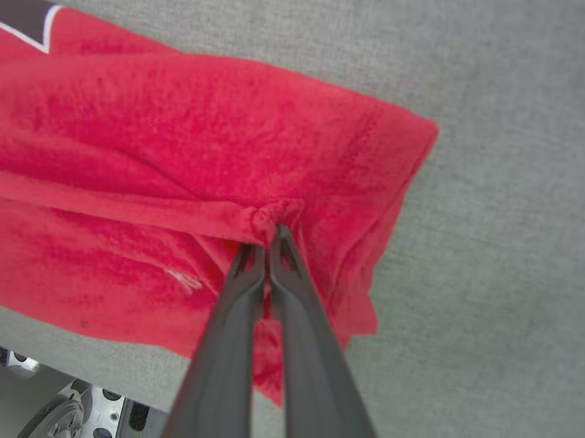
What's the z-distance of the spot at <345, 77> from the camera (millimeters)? roughly 115 millimeters
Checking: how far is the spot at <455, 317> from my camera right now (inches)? roughly 5.2 inches
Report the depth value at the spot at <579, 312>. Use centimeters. roughly 13.0 centimeters
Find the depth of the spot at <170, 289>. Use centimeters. roughly 13.1 centimeters
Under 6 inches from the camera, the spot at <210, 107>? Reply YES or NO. YES
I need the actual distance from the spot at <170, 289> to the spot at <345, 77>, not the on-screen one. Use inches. roughly 4.5 inches
